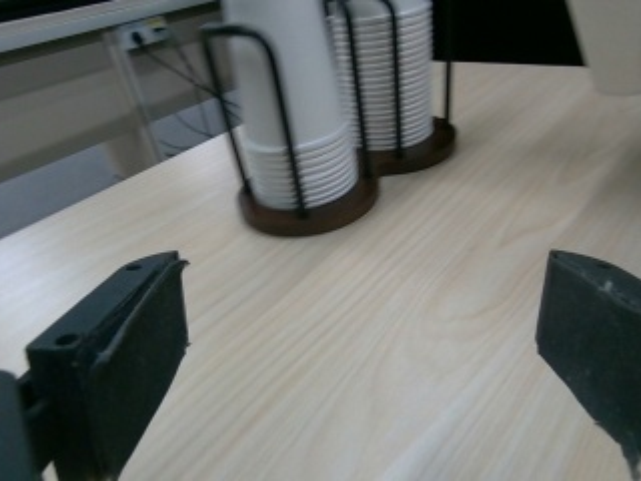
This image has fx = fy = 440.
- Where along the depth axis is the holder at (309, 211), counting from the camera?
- approximately 28.9 cm
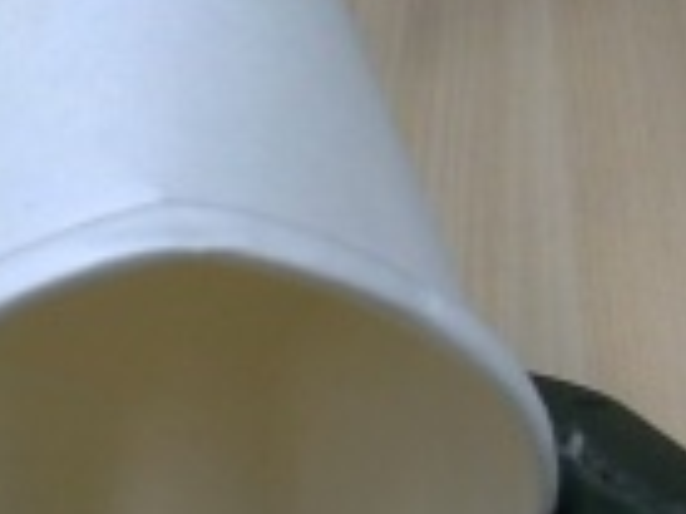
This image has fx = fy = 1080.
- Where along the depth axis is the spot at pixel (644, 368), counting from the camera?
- approximately 22.7 cm
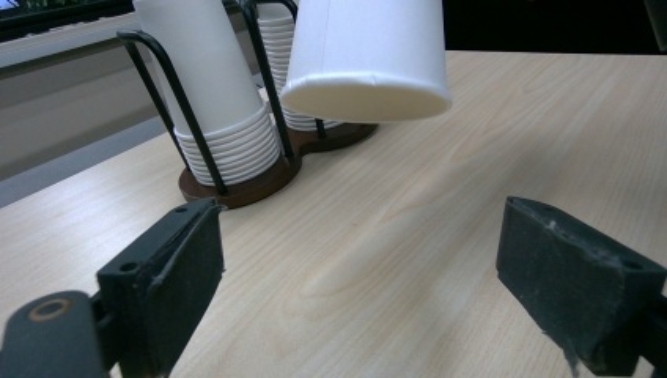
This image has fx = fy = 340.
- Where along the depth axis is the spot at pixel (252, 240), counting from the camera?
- approximately 22.7 cm
